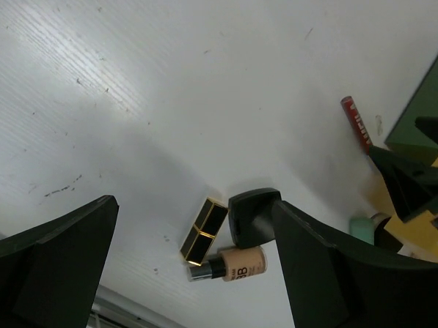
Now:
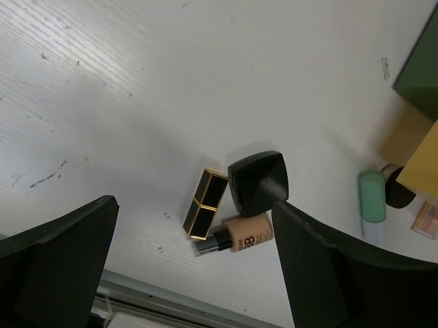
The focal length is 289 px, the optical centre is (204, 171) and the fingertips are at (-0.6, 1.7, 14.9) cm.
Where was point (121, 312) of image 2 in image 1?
out of view
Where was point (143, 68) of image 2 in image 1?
[163, 101]
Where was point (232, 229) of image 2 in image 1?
[226, 258]
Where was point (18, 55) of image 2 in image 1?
[57, 78]
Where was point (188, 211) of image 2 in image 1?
[187, 237]
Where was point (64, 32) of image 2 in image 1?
[99, 63]
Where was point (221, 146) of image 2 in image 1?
[224, 179]
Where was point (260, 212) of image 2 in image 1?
[254, 245]
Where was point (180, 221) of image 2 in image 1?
[178, 245]
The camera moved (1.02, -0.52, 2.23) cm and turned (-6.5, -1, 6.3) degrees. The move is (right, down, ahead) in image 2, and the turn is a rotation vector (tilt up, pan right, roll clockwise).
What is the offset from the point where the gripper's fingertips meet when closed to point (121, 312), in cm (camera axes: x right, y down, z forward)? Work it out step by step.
Same point in image 1: out of view, so can't triangulate
Estimated depth ≈ 32.8 cm
Right of the camera ≈ -9.5 cm
Down from the camera ≈ 16.2 cm
From the fingertips = (right, down, depth) − fingertips = (-9.5, 16.2, 32.8) − (-0.6, 1.7, 14.9) = (-8.9, 14.5, 17.9) cm
Between the fingers? no
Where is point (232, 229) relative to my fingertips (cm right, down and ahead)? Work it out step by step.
Same point in image 1: (226, 258)
Lens distortion: small
Corrected for the turn = (226, 258) rotated by (6.5, 1, -6.3) degrees = (238, 220)
Disparity in y = 220 − 229 = -9 px, too small to triangulate
Estimated depth ≈ 32.5 cm
Right of the camera = (x − centre x) × depth / focal length = (232 − 204) × 32.5 / 289 = 3.1 cm
Down from the camera = (y − centre y) × depth / focal length = (229 − 171) × 32.5 / 289 = 6.5 cm
From the fingertips = (right, down, depth) − fingertips = (3.1, 6.5, 32.5) − (-0.6, 1.7, 14.9) = (3.7, 4.8, 17.6) cm
Between the fingers? no
